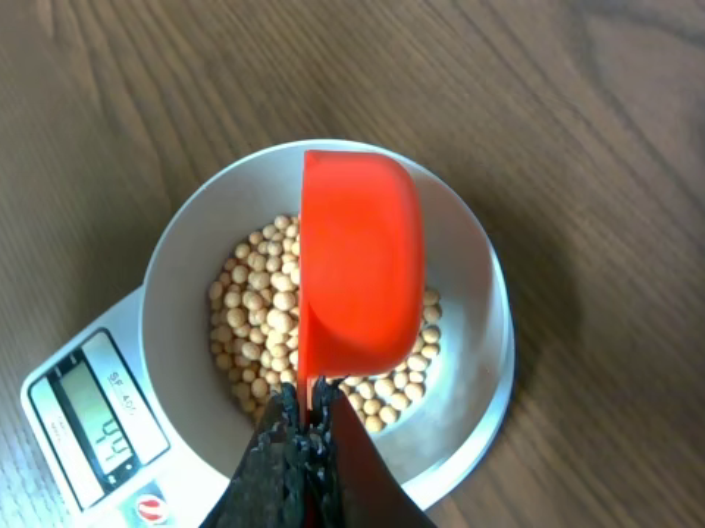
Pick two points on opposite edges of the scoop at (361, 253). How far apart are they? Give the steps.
Physical span ≈ 5.0 cm
Opposite edges: (360, 374), (363, 152)
Span in the image = sqrt((363 - 360)^2 + (374 - 152)^2) = 222 px
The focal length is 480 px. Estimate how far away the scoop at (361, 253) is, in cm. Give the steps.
Depth = focal length * physical span / span in the image = 480 * 5.0 / 222 = 10.8 cm
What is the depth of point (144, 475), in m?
0.21
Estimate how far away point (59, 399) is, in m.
0.23
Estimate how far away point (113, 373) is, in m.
0.23
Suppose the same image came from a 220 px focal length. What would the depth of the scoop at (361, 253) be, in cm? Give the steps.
Depth = focal length * physical span / span in the image = 220 * 5.0 / 222 = 5.0 cm
